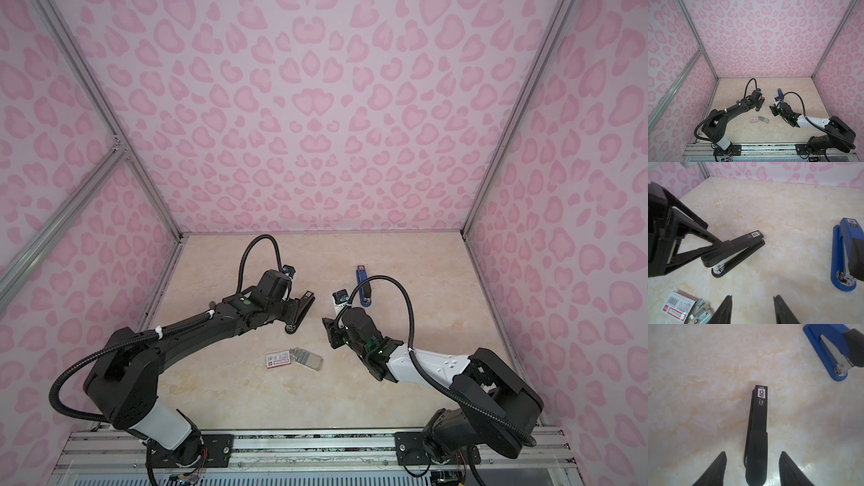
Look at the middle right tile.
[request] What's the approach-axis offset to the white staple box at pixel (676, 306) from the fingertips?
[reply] approximately 6.3 centimeters
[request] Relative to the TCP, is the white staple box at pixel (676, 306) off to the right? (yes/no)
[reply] no
